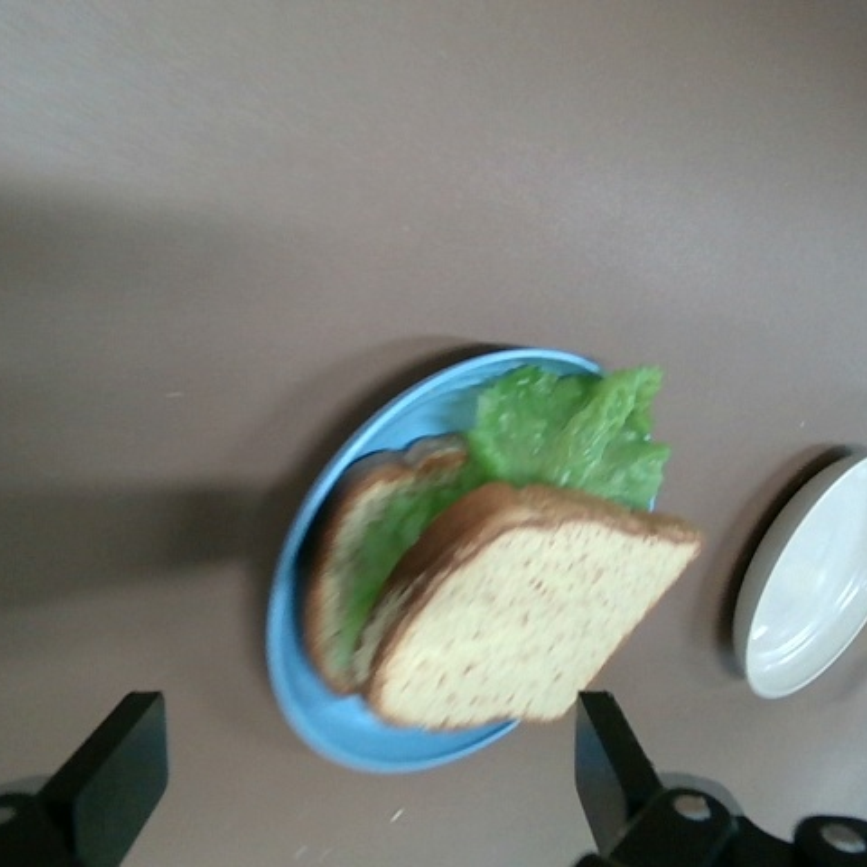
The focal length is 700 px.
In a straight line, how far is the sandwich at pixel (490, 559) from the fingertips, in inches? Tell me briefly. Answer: roughly 3.5 in
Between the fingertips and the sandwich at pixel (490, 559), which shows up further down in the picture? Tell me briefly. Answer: In the picture, the fingertips appear further down.
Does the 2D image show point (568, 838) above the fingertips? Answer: no
